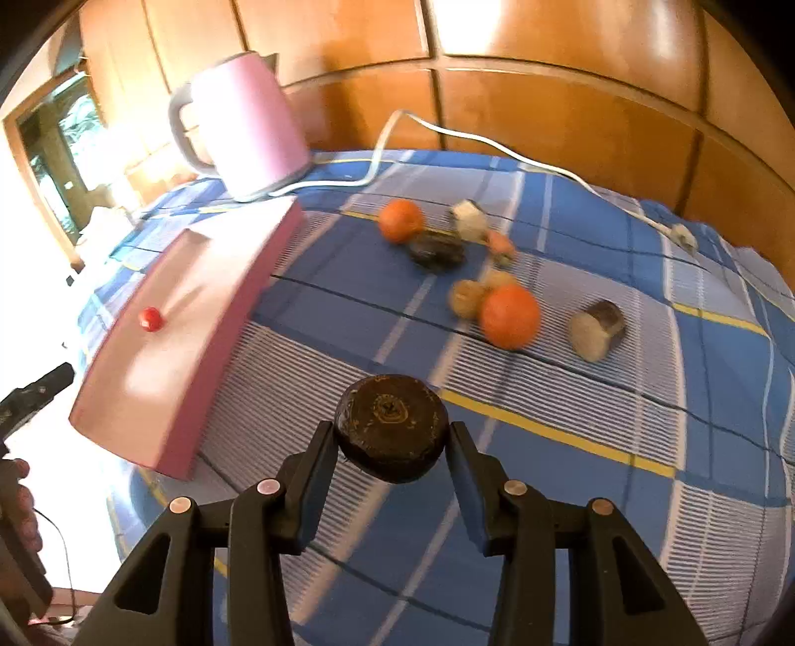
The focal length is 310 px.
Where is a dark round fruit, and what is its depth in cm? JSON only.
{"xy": [390, 420], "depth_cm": 10.7}
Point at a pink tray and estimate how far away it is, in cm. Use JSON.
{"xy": [144, 398], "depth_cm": 19.5}
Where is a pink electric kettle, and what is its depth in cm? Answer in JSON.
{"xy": [255, 142], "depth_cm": 33.0}
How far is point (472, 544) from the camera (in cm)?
11.9
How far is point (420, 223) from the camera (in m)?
0.248
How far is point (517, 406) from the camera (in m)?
0.161
